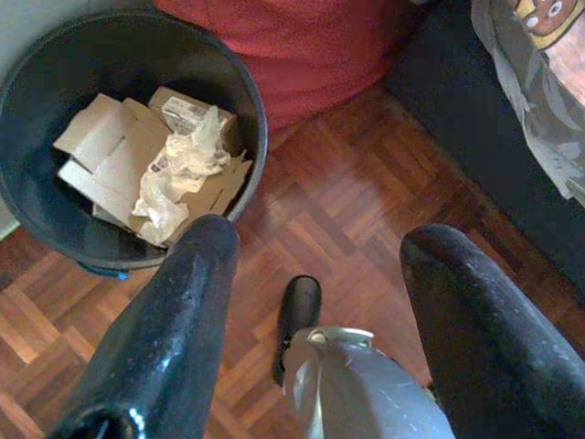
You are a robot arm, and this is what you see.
Relative to the camera, the crumpled white wrapper at (183, 174) sits at a depth of 57 centimeters.
In this image, the depth of the spot at pixel (67, 121) is roughly 51 centimeters.
As far as I can tell, the round black waste bin at (239, 74) is 44 centimeters from the camera.
The camera sees the spot at pixel (545, 278) at a depth of 72 centimeters.
The spot at pixel (568, 357) has a depth from the camera of 6 centimeters.
Of the spot at pixel (241, 373) and the spot at pixel (551, 166), the more distant from the viewpoint is the spot at pixel (241, 373).
Seen from the camera, the spot at pixel (253, 278) lies at a depth of 68 centimeters.
The spot at pixel (1, 230) sits 65 centimeters from the camera.
